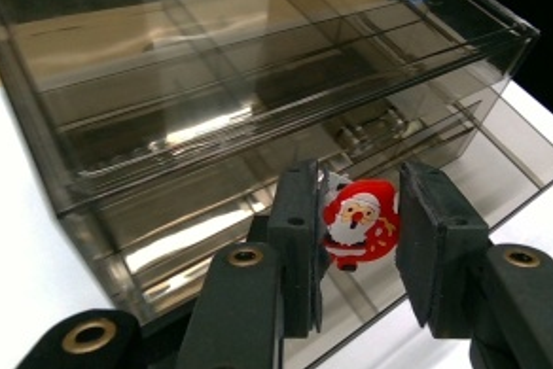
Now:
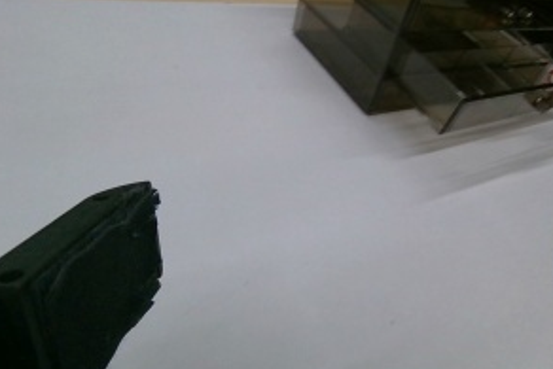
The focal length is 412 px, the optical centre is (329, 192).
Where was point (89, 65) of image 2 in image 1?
out of view
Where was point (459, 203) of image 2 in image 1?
out of view
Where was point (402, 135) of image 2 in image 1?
hidden
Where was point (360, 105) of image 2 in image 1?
hidden
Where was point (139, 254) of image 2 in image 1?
on the gripper
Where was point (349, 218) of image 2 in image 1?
out of view
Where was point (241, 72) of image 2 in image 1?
out of view
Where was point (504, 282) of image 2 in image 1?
out of view
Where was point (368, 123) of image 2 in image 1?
hidden
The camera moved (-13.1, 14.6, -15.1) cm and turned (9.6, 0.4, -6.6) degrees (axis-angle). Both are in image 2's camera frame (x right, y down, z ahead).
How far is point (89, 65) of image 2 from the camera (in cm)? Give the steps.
Match in image 1: out of view, so can't triangulate
Depth by eye ~ 27.8 cm
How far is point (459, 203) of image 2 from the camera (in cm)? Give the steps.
Match in image 1: out of view, so can't triangulate
Depth by eye ~ 28.2 cm
